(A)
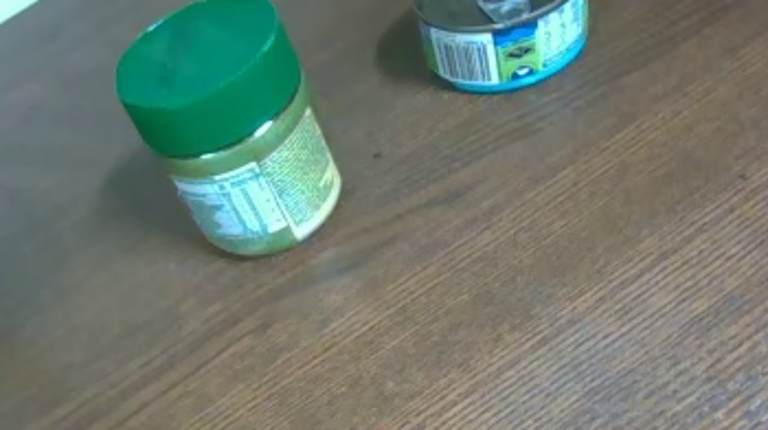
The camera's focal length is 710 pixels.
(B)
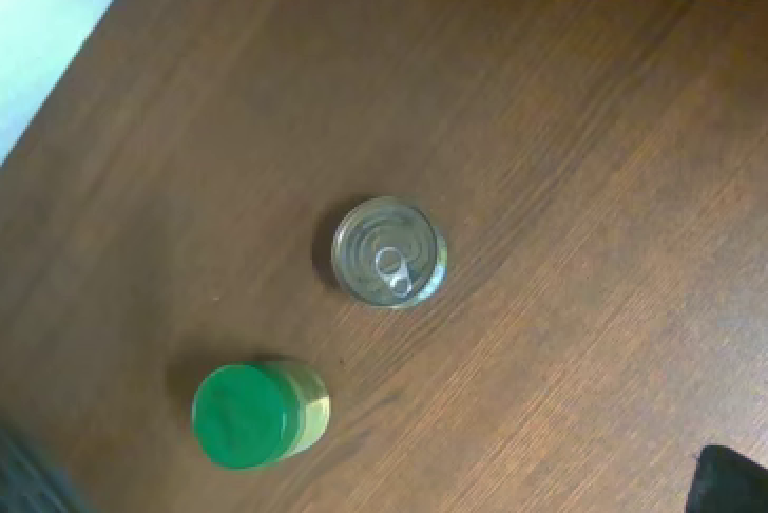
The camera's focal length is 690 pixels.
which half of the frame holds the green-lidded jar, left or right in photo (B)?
left

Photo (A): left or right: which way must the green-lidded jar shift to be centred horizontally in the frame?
right

